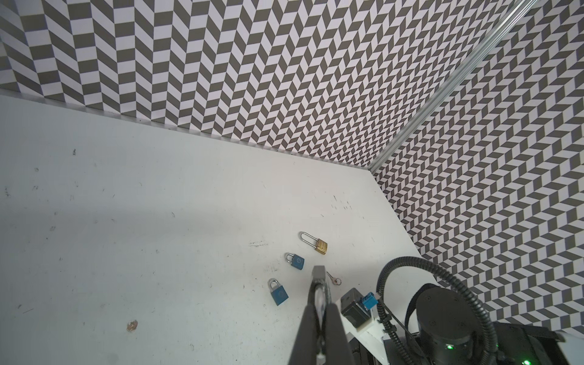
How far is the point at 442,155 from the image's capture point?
73.9 cm

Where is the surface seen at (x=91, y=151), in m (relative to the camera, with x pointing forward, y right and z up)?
(0.343, -0.377, 0.077)

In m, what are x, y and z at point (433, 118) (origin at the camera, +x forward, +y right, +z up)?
(0.757, 0.438, 0.286)

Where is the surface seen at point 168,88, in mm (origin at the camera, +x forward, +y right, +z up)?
(427, -308, 219)

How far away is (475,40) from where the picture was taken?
24.05 inches

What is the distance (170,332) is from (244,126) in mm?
457

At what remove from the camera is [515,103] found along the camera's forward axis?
593 millimetres

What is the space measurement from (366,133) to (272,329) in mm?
665

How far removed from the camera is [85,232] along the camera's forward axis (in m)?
0.28

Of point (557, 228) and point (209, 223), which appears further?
point (557, 228)

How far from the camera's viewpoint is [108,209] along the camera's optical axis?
30.9 centimetres

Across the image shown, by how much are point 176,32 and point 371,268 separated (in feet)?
2.07

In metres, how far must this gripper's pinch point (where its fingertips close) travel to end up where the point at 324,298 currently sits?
0.01

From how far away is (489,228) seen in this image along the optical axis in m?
0.64

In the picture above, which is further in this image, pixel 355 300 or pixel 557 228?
pixel 557 228

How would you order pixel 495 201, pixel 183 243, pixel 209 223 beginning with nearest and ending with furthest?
pixel 183 243
pixel 209 223
pixel 495 201

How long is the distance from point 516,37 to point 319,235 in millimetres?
778

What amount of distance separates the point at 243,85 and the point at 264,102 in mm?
66

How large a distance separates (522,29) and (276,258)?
0.89 m

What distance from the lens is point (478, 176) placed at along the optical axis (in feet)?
2.17

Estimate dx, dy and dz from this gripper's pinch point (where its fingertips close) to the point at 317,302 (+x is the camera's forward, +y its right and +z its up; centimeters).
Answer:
(0.3, 0.1, 0.6)

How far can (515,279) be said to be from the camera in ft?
1.95

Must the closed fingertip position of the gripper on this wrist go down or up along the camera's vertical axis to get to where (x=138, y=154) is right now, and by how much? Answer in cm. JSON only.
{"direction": "up", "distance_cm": 13.1}

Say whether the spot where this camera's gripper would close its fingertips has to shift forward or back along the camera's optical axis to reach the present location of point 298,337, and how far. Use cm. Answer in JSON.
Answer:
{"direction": "back", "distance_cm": 2.4}

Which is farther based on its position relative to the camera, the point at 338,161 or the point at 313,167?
the point at 338,161

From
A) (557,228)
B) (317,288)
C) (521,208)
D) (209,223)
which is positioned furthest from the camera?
(521,208)

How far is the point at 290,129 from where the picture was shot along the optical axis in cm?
62.4
